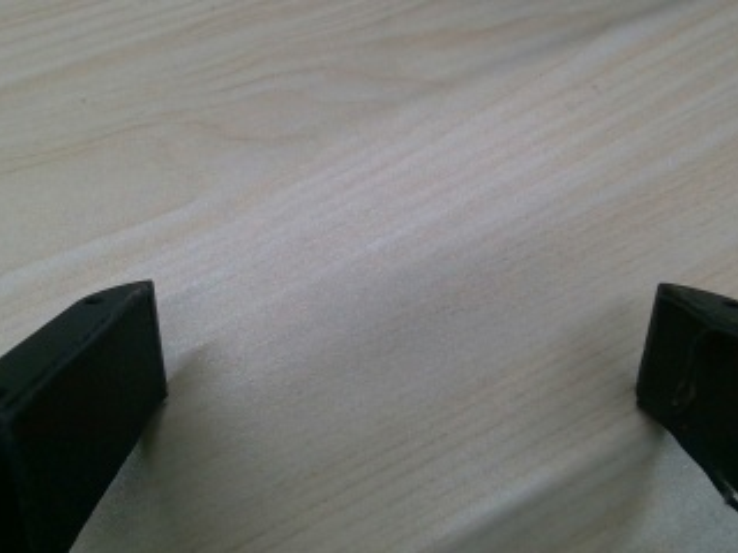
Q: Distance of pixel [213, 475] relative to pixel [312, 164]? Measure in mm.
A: 74 mm.
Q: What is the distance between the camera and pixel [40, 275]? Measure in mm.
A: 110 mm.
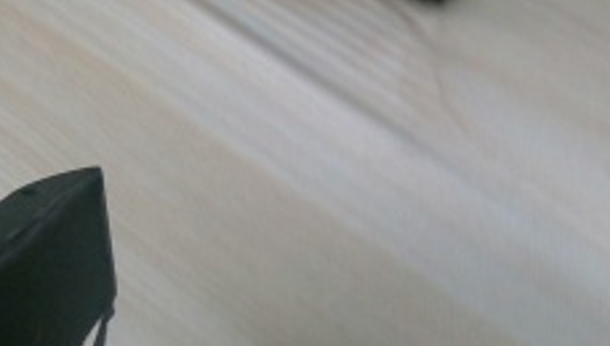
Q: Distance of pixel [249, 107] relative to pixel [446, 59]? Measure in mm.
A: 73 mm.
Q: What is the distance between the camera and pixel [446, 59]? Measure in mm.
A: 205 mm.
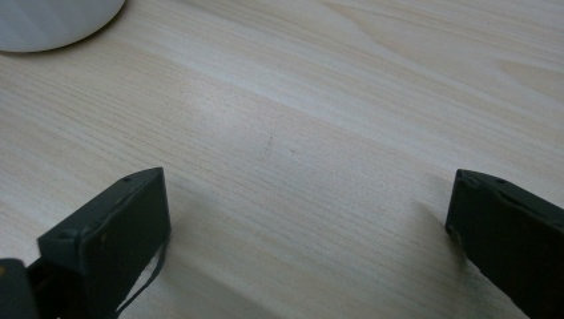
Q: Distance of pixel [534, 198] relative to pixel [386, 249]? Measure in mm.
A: 43 mm.
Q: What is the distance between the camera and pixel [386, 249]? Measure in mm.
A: 95 mm.
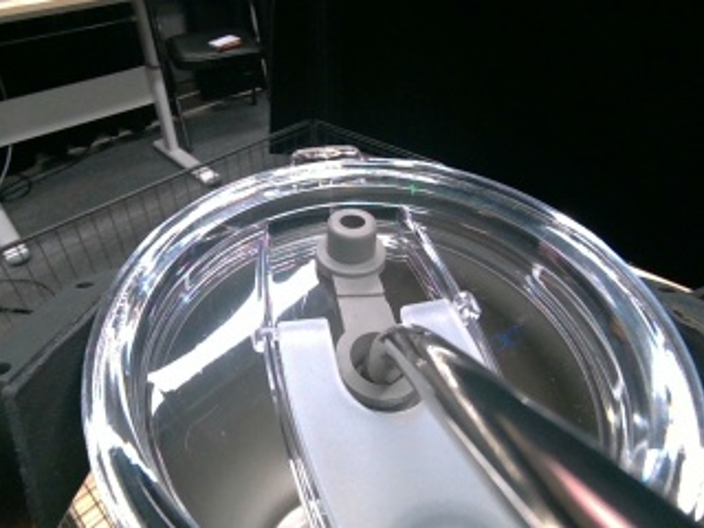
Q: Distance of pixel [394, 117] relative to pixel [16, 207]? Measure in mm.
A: 1507 mm.
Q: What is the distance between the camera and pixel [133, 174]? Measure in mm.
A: 1967 mm.
